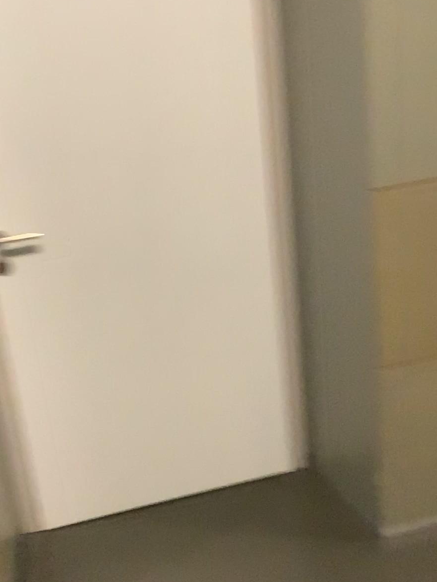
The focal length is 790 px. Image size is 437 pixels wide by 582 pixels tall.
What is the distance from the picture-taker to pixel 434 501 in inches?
93.4

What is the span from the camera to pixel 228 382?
8.78ft

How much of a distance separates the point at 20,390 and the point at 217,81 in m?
1.13

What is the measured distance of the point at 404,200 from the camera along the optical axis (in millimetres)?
2112

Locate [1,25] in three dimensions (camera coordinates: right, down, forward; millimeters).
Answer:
(-589, -721, 2163)

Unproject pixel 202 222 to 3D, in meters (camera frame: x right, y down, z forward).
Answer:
(-0.05, -0.21, 2.48)

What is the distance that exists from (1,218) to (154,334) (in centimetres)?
60

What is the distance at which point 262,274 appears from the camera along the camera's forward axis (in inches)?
101

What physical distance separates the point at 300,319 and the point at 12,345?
92 cm

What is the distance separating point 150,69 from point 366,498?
1.44 m

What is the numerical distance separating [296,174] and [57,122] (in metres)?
0.74

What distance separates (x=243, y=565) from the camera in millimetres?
2341

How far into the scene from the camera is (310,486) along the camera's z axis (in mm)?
2692

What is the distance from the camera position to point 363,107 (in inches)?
83.6

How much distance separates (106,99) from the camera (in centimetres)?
230

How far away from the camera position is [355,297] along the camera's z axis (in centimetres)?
218

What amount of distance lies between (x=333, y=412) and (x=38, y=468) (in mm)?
977

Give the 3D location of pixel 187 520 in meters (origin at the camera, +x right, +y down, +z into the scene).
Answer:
(-0.10, 0.76, 2.59)
